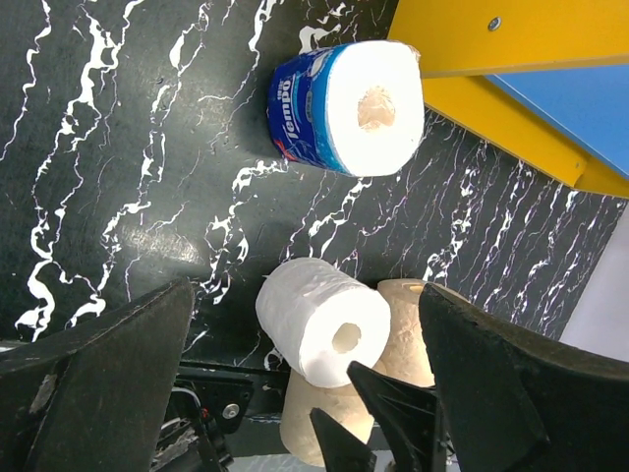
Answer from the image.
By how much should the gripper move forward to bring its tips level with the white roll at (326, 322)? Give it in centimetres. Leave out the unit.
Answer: 9.1
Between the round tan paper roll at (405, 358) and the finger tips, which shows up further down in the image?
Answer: the round tan paper roll at (405, 358)
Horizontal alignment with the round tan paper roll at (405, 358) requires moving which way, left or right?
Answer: right
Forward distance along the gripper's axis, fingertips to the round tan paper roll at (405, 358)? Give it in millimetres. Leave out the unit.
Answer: 107
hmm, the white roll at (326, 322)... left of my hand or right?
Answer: right
